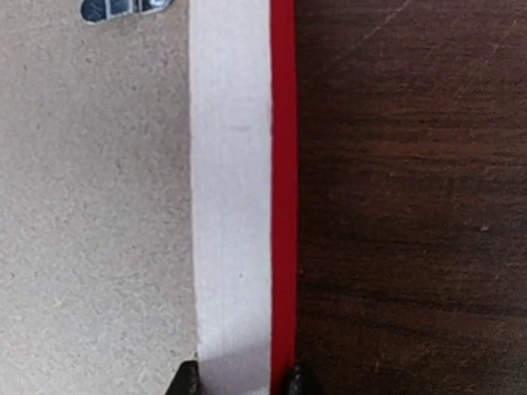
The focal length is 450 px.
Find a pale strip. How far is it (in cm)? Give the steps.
Position in the image: (228, 13)
Opposite edges: (192, 145), (270, 145)
Span in the image = 270 - 192 = 78 px
Physical span ≈ 1.5 cm
Depth = focal length · physical span / span in the image = 450 · 1.5 / 78 = 8.7 cm
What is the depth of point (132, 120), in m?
0.102
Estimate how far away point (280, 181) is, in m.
0.085
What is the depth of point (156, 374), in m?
0.103
